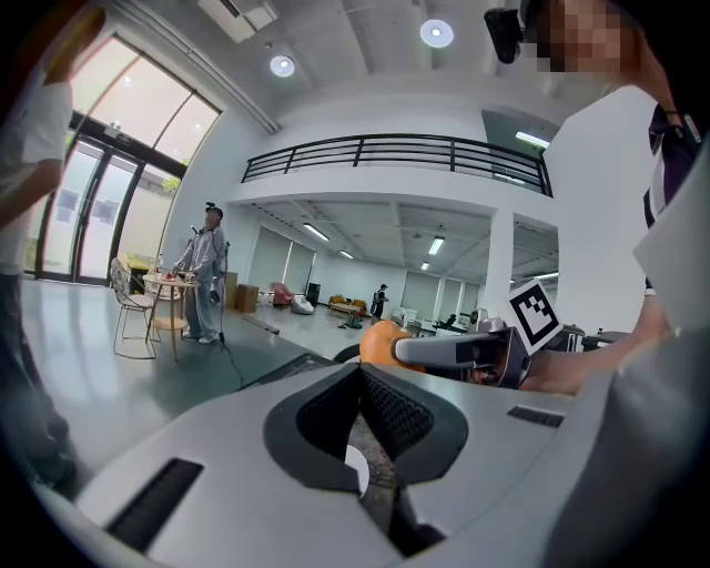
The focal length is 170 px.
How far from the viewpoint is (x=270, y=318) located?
3.930 meters

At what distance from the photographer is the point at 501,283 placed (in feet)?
5.133

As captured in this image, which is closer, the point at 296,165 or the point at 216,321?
the point at 216,321

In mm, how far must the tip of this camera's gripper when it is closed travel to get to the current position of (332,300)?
6285

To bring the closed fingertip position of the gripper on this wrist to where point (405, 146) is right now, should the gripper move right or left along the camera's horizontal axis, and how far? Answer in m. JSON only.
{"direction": "right", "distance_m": 0.775}

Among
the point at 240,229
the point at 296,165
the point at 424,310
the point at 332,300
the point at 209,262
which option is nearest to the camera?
the point at 209,262

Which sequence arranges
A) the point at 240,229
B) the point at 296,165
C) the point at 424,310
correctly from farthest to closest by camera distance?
the point at 424,310
the point at 240,229
the point at 296,165

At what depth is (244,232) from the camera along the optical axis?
3.878 m

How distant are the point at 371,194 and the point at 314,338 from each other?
2.924 metres

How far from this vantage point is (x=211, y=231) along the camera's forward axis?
1.385m

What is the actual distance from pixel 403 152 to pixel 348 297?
4.858 metres

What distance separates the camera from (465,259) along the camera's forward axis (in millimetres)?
4137

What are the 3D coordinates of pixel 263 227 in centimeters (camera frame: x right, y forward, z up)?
(-273.9, 444.8, 162.0)

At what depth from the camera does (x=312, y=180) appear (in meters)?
2.402

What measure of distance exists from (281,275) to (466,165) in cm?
587.7

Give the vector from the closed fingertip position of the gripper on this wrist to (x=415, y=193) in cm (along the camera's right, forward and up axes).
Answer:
(74.0, 180.8, 118.8)

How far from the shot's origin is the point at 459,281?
508.6 cm

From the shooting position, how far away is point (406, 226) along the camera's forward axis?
136.69 inches

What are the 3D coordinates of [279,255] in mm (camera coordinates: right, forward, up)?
(-2619, 5338, 919)

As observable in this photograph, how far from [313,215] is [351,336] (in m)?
3.047

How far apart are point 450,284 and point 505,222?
154.65 inches

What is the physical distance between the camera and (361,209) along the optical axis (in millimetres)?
3123

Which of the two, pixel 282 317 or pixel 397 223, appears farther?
pixel 282 317

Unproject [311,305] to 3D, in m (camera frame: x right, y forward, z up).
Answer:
(-1.531, 5.527, -0.774)

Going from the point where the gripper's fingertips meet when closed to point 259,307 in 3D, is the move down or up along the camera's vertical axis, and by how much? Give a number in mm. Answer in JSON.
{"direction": "down", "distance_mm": 701}

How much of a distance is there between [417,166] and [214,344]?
3.647 m

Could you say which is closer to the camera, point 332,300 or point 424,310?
point 424,310
